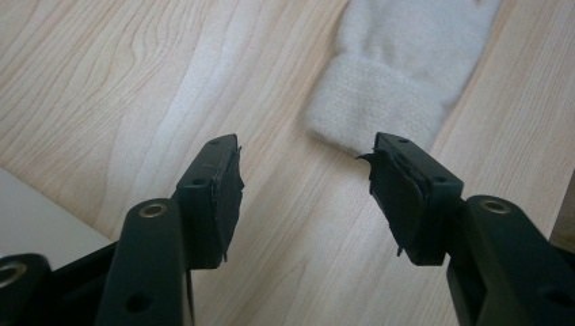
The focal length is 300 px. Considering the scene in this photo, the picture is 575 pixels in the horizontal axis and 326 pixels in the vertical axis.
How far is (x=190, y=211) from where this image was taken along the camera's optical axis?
0.079 metres

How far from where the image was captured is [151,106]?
0.175 m

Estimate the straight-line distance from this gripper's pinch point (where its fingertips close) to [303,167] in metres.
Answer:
0.068

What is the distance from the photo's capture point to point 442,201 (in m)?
0.077

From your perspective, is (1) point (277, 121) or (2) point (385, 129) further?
(1) point (277, 121)

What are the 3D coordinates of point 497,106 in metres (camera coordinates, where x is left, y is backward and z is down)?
(-0.141, -0.197, -0.038)

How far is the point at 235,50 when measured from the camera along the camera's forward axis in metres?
0.188

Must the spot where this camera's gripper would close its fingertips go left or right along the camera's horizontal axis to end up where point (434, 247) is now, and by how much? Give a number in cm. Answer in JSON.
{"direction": "right", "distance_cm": 3.6}

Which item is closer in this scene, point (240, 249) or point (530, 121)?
point (240, 249)

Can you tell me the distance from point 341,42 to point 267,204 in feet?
0.352

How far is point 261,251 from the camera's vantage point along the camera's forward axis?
0.163 metres

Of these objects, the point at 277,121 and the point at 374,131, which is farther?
the point at 277,121

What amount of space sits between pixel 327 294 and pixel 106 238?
12.2cm

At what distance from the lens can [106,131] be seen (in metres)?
0.169

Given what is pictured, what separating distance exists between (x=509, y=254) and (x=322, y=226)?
4.54 inches

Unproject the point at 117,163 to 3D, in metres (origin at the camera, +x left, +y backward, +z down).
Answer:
(0.096, -0.166, 0.000)

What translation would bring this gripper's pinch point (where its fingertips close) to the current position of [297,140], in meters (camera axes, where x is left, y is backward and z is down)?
(-0.001, -0.071, -0.009)

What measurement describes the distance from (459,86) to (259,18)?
0.437 feet

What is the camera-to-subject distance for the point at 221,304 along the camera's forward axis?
0.155m

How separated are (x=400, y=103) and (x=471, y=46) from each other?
69mm

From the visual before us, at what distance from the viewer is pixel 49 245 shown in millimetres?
149

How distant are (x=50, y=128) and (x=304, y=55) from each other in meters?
0.157

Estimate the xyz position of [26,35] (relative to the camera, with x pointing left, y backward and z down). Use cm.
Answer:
(15.8, -17.7, -7.7)

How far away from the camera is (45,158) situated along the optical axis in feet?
0.534

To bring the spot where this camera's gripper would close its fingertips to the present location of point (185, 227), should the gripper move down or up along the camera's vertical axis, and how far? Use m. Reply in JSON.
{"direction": "down", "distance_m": 0.022}
